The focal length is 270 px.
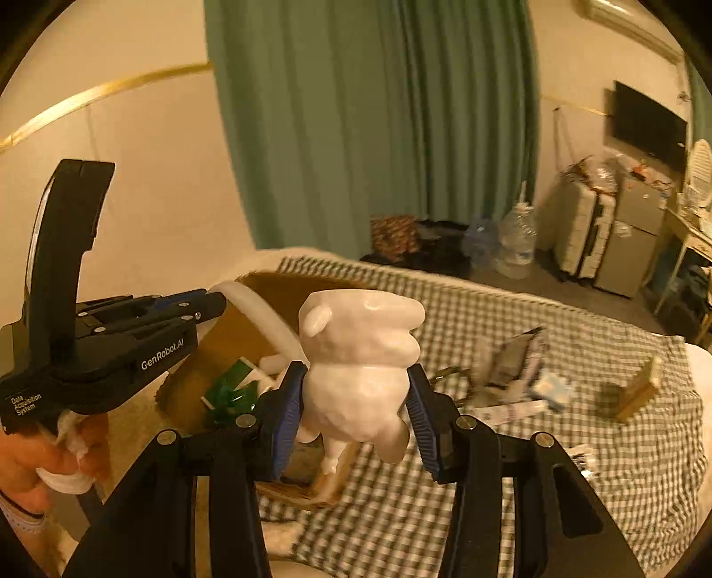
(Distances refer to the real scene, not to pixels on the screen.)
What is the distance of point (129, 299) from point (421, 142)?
2002mm

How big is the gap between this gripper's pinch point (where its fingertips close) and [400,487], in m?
0.25

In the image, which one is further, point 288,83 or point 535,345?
point 288,83

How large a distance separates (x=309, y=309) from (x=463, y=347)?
388 mm

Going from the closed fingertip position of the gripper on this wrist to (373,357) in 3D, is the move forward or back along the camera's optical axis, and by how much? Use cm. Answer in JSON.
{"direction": "back", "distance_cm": 3.2}

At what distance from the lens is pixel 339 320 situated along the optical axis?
3.78 inches

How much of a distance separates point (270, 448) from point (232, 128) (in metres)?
0.86

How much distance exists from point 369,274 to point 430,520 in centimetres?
47.5

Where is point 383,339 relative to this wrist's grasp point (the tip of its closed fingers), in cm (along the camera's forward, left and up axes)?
(-3.2, -0.9, 2.1)

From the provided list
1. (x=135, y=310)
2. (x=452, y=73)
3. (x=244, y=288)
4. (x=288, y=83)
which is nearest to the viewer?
(x=135, y=310)

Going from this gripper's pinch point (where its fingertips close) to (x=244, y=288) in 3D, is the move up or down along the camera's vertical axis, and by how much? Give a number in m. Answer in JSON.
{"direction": "up", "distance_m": 0.044}

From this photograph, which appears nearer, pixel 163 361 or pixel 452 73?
pixel 163 361

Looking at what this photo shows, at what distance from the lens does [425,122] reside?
1610 millimetres

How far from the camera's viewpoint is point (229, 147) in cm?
65.7

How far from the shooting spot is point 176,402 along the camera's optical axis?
0.919 ft

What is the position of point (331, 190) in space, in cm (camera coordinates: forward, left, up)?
(107.2, 9.9, 44.1)

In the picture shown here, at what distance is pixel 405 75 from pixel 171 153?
1704 millimetres

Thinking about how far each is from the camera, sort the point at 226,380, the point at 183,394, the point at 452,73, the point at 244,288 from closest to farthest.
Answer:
the point at 244,288 → the point at 183,394 → the point at 226,380 → the point at 452,73

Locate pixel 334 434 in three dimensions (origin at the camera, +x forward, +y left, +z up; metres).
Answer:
(0.098, 0.008, -0.054)

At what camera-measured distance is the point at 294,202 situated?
2.977 ft

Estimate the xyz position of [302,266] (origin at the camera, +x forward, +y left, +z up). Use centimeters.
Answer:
(63.1, 12.4, 7.4)

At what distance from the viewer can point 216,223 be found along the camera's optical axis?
592mm

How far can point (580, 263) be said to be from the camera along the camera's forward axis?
1269mm

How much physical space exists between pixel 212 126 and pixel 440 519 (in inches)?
33.07

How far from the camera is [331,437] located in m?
0.10

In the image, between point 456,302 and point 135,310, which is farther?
point 456,302

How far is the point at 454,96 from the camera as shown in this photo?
4.648 ft
